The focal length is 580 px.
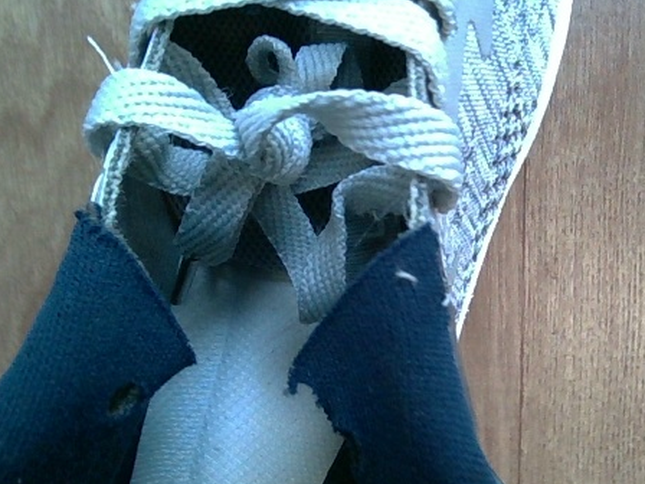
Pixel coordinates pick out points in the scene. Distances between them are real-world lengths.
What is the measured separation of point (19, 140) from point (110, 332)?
0.132 meters

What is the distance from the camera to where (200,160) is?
93 mm

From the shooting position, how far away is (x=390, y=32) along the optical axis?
3.04 inches

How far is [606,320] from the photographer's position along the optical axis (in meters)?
0.158

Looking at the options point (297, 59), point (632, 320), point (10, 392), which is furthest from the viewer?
point (632, 320)

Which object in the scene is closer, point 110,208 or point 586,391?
point 110,208

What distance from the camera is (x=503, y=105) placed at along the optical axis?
11.7cm

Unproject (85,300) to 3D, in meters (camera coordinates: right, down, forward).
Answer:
(-0.028, 0.007, 0.069)

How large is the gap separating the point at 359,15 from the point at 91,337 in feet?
0.174

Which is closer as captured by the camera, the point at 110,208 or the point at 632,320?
the point at 110,208

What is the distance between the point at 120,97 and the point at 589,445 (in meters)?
0.155

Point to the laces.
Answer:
(275, 141)

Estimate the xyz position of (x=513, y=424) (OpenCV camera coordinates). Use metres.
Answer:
(0.056, 0.054, 0.164)

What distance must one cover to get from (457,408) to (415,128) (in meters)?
0.035

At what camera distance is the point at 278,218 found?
3.80 inches

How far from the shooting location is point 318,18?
0.256 feet

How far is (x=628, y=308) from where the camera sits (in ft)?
0.517

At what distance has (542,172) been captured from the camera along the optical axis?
0.158m
